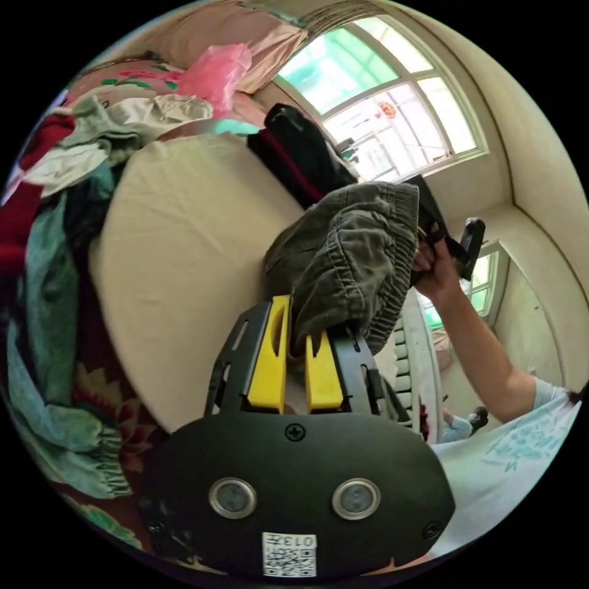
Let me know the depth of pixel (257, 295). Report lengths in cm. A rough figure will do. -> ~22 cm.
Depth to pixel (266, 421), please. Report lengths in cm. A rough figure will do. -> ~5 cm.
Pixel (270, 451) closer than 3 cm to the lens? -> No.
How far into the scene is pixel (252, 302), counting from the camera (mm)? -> ~211 mm.
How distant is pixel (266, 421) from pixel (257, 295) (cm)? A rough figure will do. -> ~18 cm.
